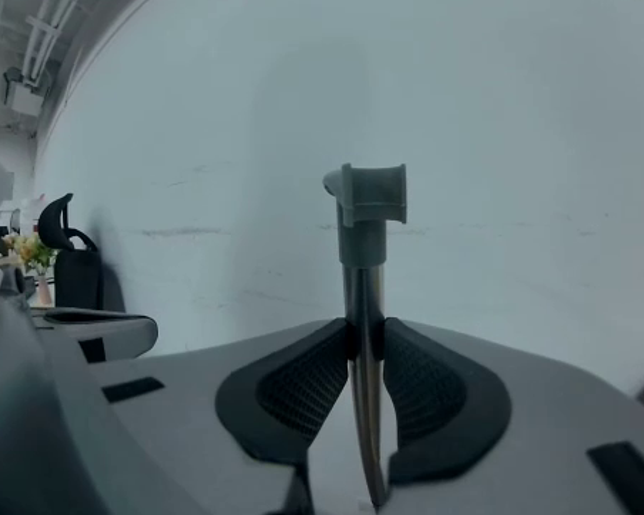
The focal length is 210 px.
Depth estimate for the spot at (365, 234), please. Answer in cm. 8.2 cm
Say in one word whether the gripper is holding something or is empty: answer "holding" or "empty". holding
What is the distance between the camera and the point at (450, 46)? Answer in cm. 17.2 cm
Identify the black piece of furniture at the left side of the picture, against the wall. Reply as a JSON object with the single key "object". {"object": "office chair with a headrest"}
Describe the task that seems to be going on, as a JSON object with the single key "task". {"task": "holding up a slim metal tool with a grey end piece in the gripper"}
